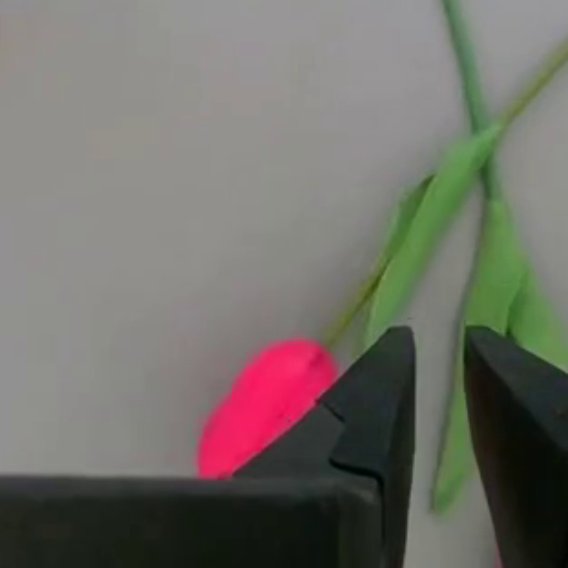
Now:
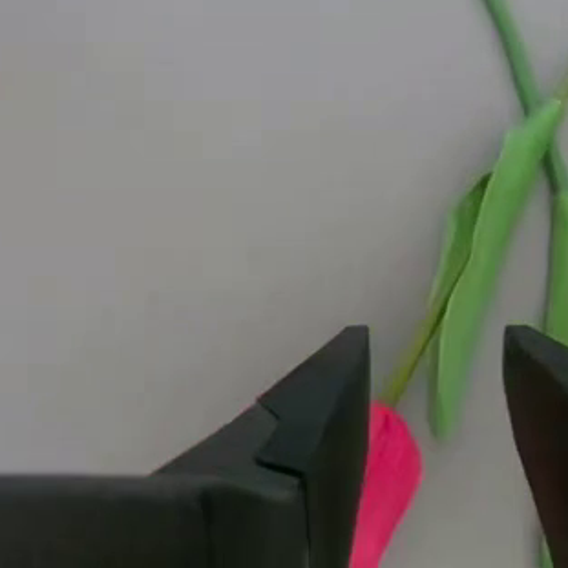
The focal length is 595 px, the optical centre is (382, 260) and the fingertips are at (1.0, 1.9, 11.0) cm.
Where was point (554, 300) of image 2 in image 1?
[475, 284]
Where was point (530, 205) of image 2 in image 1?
[465, 206]
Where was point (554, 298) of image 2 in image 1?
[475, 283]
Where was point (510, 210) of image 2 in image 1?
[447, 209]
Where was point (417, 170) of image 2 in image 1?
[375, 164]
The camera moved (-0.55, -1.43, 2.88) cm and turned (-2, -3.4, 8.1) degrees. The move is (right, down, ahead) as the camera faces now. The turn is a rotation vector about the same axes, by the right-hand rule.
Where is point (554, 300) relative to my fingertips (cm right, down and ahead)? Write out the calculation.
In image 1: (475, 284)
Lens distortion: small
Without the rotation = (475, 284) rotated by (2, 3.4, -8.1) degrees = (512, 247)
Disparity in y = 247 - 300 = -53 px
Pixels from centre = 247 - 260 = -13 px
Depth = (focal length × move down - pixels from centre × move ahead) / disparity = (595 × (-1.43) - (-13) × 2.88) / (-53) = (-850.85 - (-37.44)) / (-53) = -813.41 / (-53) = 15.3 cm
Right of the camera = (x - centre x) × depth / focal length = (554 - 382) × 15.3 / 595 = 4.4 cm
Down from the camera = (y - centre y) × depth / focal length = (300 - 260) × 15.3 / 595 = 1.0 cm
Offset = (right, down, depth) - fingertips = (4.4, 1.0, 15.3) - (1.0, 1.9, 11.0) = (3.4, -0.9, 4.3) cm
Would closing now pinch that exact spot? no
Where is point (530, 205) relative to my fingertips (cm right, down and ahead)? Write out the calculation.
In image 1: (465, 206)
Lens distortion: small
Without the rotation = (465, 206) rotated by (2, 3.4, -8.1) degrees = (492, 171)
Disparity in x = 492 - 530 = -38 px
Pixels from centre = 492 - 382 = 110 px
Depth = (focal length × move right - pixels from centre × move ahead) / disparity = (595 × (-0.55) - 110 × 2.88) / (-38) = (-327.25 - 316.8) / (-38) = -644.05 / (-38) = 16.9 cm
Right of the camera = (x - centre x) × depth / focal length = (530 - 382) × 16.9 / 595 = 4.2 cm
Down from the camera = (y - centre y) × depth / focal length = (205 - 260) × 16.9 / 595 = -1.6 cm
Offset = (right, down, depth) - fingertips = (4.2, -1.6, 16.9) - (1.0, 1.9, 11.0) = (3.2, -3.5, 5.9) cm
Would closing now pinch that exact spot? no
